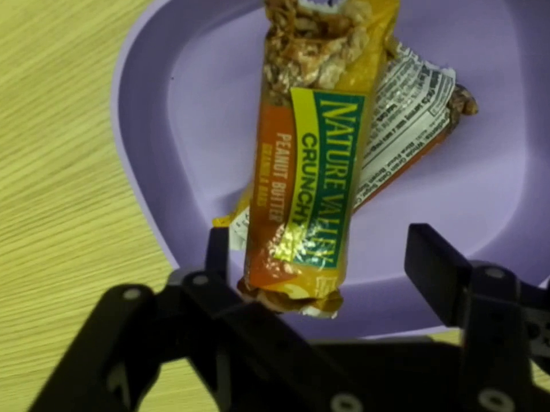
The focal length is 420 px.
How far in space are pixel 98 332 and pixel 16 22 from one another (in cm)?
16.8

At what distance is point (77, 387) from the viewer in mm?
80

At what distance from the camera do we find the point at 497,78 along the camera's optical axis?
18.2 centimetres

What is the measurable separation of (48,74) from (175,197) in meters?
0.086

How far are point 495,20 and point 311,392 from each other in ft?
0.539

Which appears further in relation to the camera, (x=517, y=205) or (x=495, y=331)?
(x=517, y=205)

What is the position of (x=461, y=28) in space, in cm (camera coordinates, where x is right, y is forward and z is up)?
(7.4, 17.4, 7.1)

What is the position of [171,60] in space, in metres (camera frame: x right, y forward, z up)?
(-0.046, 0.182, 0.064)

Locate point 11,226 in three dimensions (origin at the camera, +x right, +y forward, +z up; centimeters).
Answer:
(-16.2, 24.5, -1.3)

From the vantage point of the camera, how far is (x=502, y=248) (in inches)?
8.42

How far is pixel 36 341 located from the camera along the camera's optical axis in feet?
0.961

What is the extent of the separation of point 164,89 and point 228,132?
3.6cm

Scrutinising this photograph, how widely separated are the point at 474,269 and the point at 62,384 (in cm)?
11.6

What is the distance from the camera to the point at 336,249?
0.522ft

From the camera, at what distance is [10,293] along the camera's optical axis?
273 mm

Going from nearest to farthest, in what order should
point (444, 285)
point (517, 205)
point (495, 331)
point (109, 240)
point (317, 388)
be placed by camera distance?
point (317, 388), point (495, 331), point (444, 285), point (517, 205), point (109, 240)

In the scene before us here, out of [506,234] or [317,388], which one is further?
[506,234]

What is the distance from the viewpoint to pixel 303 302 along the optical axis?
0.169m

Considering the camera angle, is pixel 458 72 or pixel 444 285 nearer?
pixel 444 285

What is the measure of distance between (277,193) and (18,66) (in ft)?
0.490

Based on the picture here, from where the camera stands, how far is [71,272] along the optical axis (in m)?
0.258

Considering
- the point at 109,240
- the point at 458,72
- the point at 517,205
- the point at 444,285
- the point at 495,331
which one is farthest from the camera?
the point at 109,240

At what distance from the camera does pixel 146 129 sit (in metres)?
0.191
